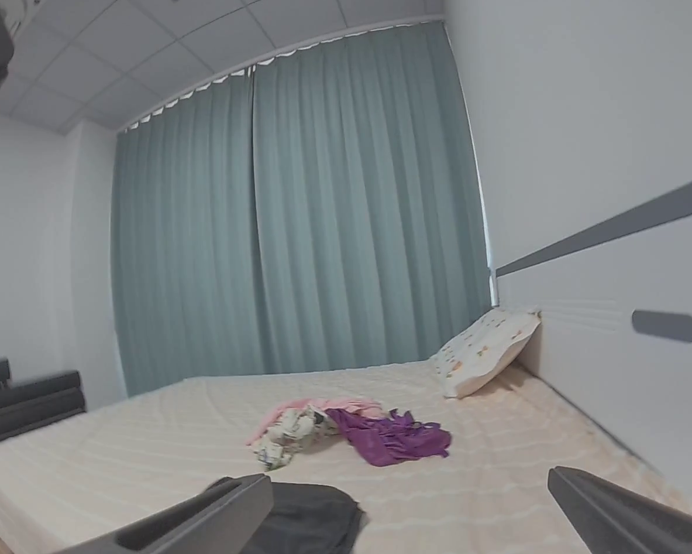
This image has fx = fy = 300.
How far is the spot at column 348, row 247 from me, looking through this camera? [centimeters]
205.5
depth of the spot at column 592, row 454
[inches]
15.7
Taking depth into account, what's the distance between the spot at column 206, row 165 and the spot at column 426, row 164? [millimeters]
1758
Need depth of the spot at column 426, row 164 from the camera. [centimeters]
195.8
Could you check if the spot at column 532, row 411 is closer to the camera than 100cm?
Yes
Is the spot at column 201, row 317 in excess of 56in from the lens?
Yes
